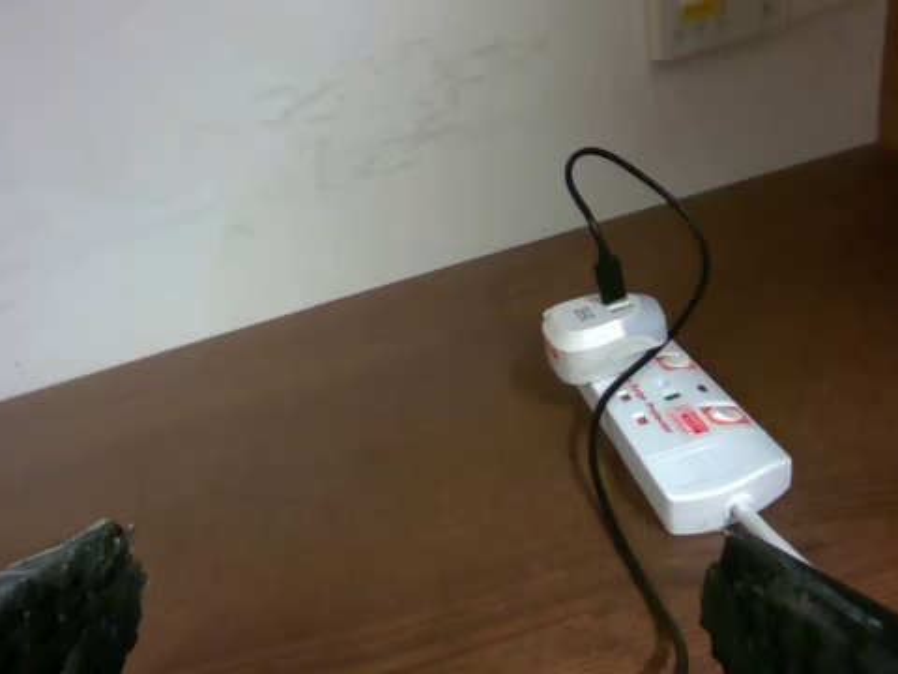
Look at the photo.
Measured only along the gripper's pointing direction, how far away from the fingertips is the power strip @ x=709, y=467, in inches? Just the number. 6.5
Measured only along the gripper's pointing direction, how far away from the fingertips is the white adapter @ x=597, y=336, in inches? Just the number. 9.8
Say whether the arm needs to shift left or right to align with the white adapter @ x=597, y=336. right
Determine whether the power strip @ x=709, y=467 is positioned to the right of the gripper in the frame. yes
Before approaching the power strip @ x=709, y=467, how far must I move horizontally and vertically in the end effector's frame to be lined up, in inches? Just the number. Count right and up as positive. 5.2, -4.1
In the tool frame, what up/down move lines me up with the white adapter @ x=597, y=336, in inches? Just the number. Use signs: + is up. -3.0
